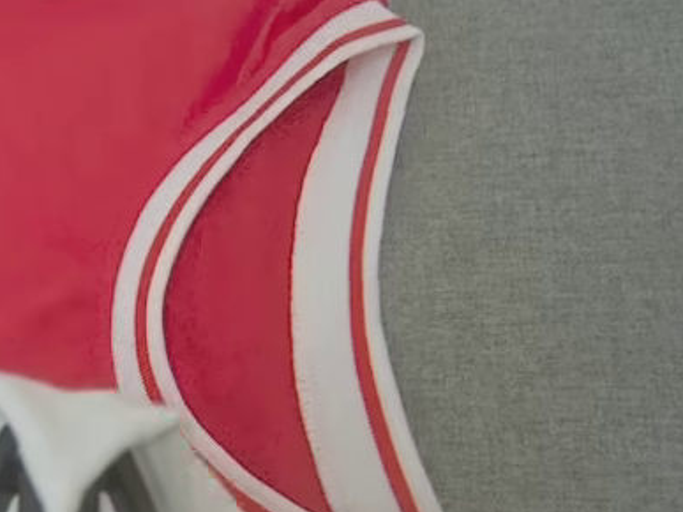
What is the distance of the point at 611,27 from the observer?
259 mm

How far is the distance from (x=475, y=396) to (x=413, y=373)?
14mm

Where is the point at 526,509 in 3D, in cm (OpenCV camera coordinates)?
(3.8, 5.3, 19.5)

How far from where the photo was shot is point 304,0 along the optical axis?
25.5 cm

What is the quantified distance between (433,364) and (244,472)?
5.1cm

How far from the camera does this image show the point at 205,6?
260 millimetres

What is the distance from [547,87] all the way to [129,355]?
128 mm

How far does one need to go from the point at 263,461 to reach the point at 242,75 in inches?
4.38

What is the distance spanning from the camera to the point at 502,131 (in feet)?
0.794

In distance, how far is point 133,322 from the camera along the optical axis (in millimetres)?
209

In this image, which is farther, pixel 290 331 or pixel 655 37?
pixel 655 37

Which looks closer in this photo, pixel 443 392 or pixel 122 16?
pixel 443 392

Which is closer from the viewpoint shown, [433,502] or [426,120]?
[433,502]

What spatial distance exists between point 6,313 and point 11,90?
0.076 m

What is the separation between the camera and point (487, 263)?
222 millimetres

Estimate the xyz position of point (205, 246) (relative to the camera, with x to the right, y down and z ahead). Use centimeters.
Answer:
(-3.4, -0.3, 22.4)

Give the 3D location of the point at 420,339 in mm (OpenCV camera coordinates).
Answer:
(18, 20, 213)

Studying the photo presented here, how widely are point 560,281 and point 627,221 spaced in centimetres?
2.2

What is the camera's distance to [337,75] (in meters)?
0.247

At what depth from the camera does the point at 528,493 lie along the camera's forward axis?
0.645 feet

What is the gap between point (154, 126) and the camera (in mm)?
242
